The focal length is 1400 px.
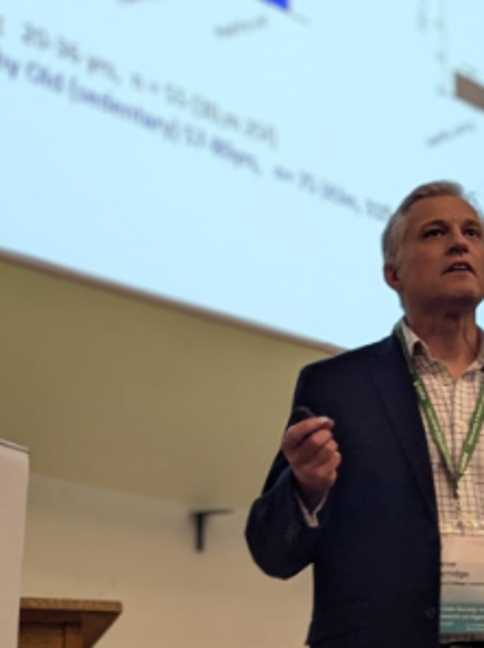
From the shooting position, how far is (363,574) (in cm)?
168

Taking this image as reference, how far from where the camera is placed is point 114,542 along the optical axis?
14.4 ft

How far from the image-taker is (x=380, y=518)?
1.70m

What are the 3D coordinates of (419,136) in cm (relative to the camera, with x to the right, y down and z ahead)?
(51, -54, 400)

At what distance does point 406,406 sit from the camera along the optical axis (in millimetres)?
1776

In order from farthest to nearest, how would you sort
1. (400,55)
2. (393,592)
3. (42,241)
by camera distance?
(400,55) → (42,241) → (393,592)

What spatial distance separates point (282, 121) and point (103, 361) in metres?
0.76

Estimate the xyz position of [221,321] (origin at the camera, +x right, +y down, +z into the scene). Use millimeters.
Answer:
(-48, -5, 3291)

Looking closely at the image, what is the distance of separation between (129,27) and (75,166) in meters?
0.41

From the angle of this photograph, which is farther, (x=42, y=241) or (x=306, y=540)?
(x=42, y=241)

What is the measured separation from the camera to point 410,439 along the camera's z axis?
174 centimetres

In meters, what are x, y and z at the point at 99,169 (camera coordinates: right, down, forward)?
(-0.31, -0.34, 3.11)

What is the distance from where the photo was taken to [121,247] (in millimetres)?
3108

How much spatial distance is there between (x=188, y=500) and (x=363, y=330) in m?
1.20

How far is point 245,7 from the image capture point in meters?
3.59

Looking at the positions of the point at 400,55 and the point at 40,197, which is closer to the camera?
the point at 40,197

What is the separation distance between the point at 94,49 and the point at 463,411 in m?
1.68

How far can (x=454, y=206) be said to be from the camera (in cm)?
183

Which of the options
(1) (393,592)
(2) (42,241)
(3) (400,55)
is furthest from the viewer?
(3) (400,55)

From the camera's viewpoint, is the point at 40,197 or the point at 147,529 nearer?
the point at 40,197

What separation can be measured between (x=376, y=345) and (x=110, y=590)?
104 inches

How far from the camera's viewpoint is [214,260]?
10.9 feet

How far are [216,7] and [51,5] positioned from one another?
544mm
